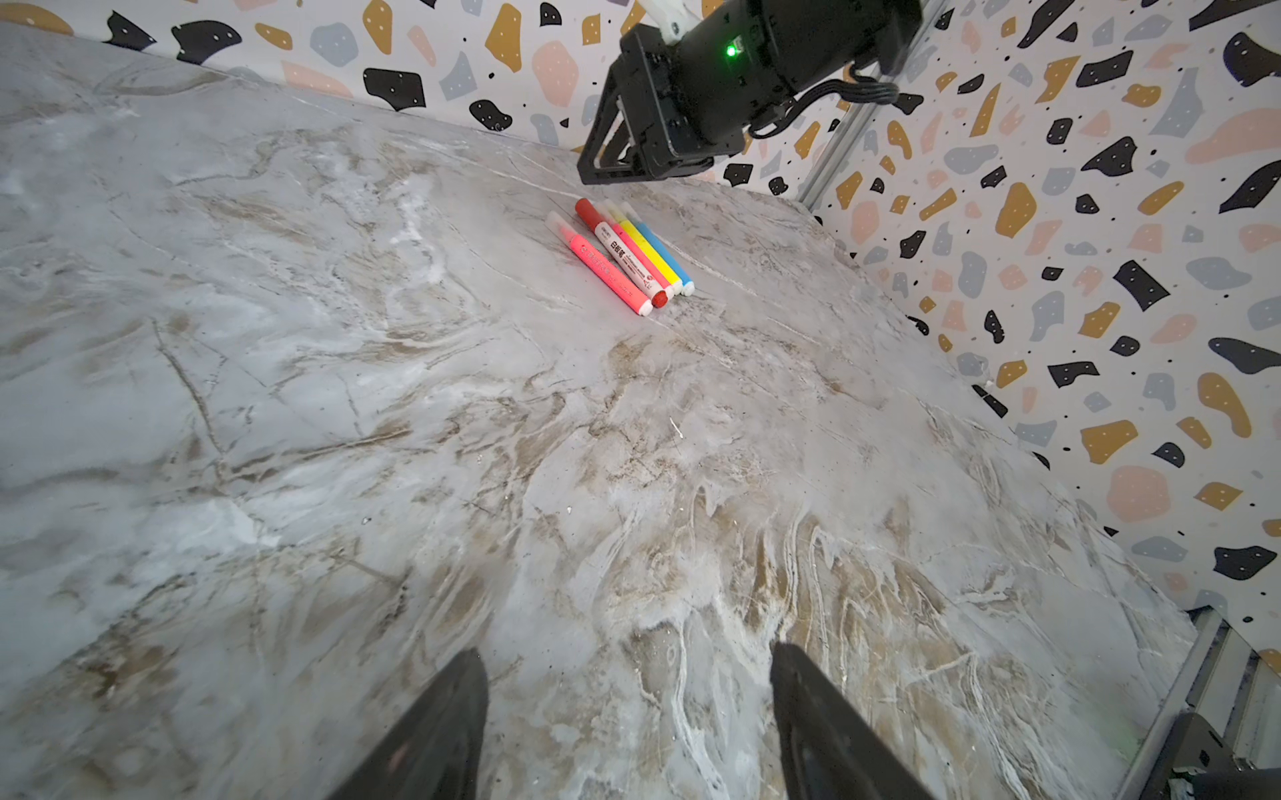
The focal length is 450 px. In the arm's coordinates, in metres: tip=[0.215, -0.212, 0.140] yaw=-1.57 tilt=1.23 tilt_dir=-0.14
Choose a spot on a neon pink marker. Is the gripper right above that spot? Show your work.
Neon pink marker: pixel (562, 229)
Spot straight below the gripper: (506, 771)
Offset right in the image ≈ -0.019 m (as if seen from straight overhead; perspective puts the point's pixel right of the landing spot)
Offset up in the image ≈ 0.395 m
Image right, in the arm's axes = (cos(yaw), sin(yaw)) = (cos(-1.57), sin(-1.57)) = (0.001, -1.000)
Image up, in the arm's axes = (-sin(yaw), cos(yaw)) = (1.000, 0.001)
Move = offset right * image right + offset up * image up = -0.019 * (0.001, -1.000) + 0.395 * (1.000, 0.001) = (0.395, 0.019) m
New position = tip + move = (0.215, -0.212) + (0.395, 0.019) = (0.610, -0.193) m
Length of the move = sqrt(0.395^2 + 0.019^2) = 0.395 m
Lined up (within 0.02 m)? 0.395 >= 0.02, so no
